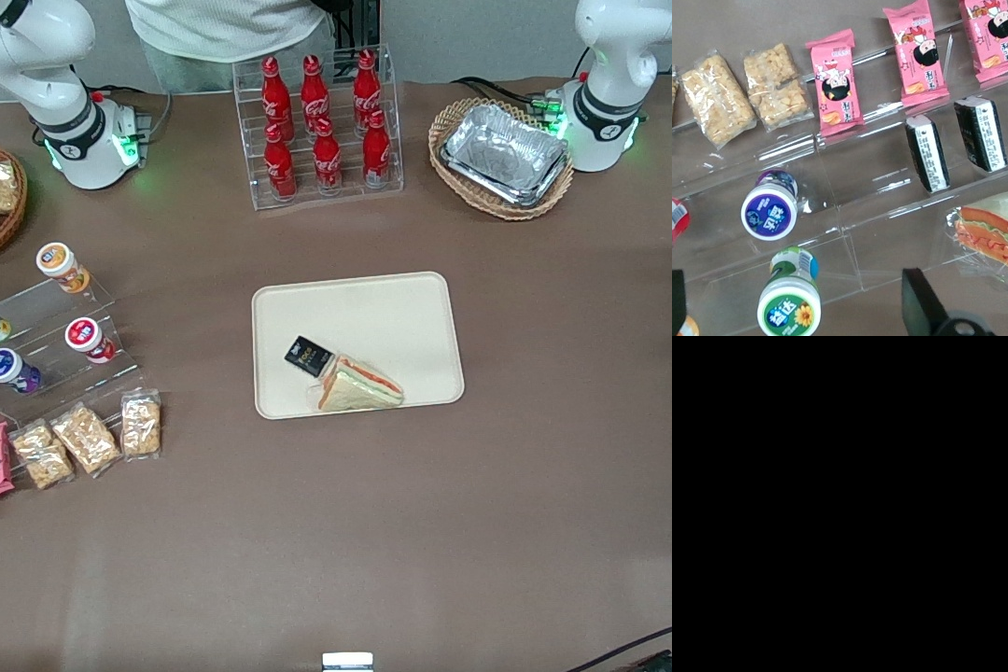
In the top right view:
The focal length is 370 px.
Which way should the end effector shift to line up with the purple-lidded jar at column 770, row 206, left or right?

Left

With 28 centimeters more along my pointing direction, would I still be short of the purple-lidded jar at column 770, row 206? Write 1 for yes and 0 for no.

0

